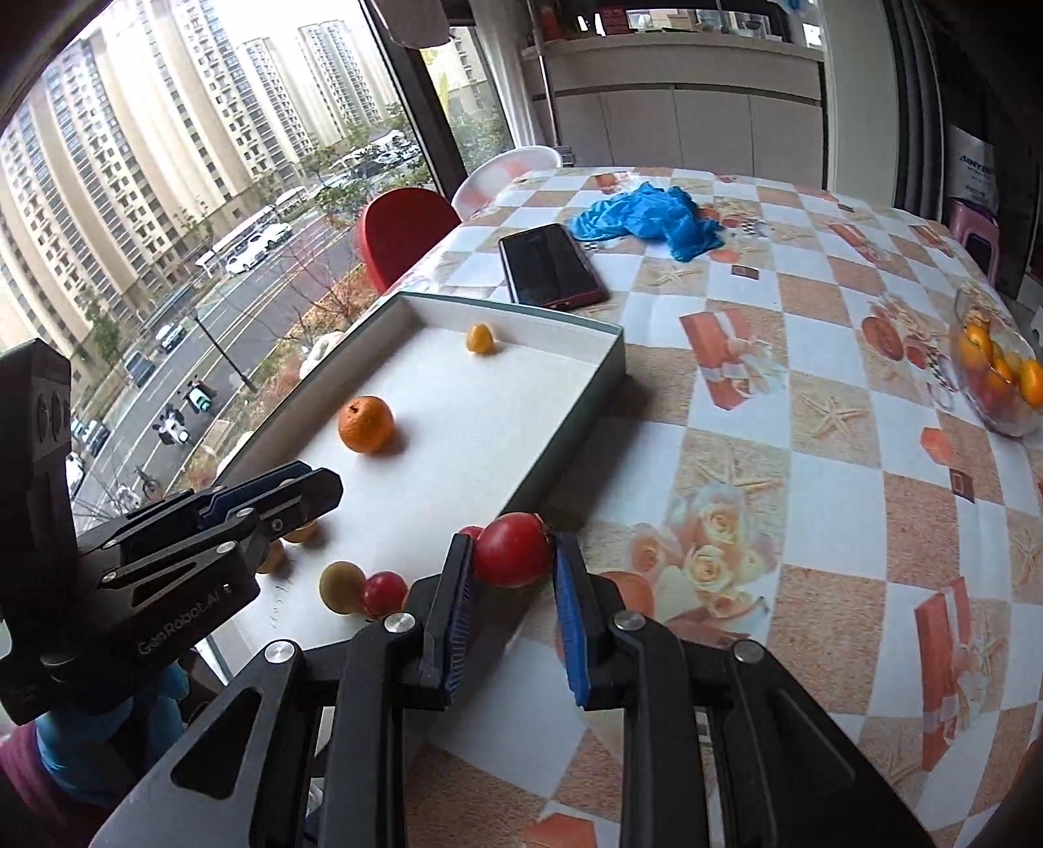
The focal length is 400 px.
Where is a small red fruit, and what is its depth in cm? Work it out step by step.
Position in the image: (512, 548)
Opposite edges: (474, 550), (552, 550)
Size in pixels = 552 - 474 = 78 px
True size ≈ 2.2 cm
Depth = focal length × true size / size in pixels = 400 × 2.2 / 78 = 11.3 cm
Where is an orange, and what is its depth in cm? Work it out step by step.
Position in the image: (364, 419)
Opposite edges: (366, 396), (366, 453)
Size in pixels = 453 - 396 = 57 px
True size ≈ 3.6 cm
Depth = focal length × true size / size in pixels = 400 × 3.6 / 57 = 25.3 cm
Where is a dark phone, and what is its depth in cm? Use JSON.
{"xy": [548, 272], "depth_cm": 33.2}
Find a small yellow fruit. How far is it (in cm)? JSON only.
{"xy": [480, 336], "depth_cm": 28.1}
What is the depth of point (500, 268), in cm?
37.3
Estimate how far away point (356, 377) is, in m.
0.318
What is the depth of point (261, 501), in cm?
13.2
